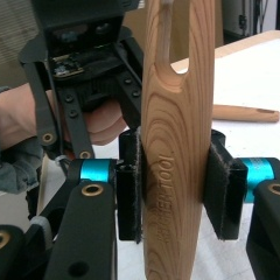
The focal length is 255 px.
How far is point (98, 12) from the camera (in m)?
0.139
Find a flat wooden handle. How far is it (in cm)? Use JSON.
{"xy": [176, 117], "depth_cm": 8.1}
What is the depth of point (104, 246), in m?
0.050
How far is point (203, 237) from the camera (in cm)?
22.9
